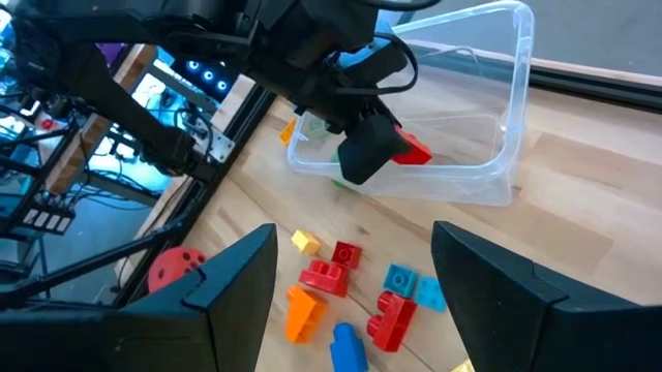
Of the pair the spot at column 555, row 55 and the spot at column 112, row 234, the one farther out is the spot at column 112, row 234.
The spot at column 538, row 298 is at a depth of 6.0 centimetres.
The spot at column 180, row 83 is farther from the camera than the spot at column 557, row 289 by 183.8 centimetres.
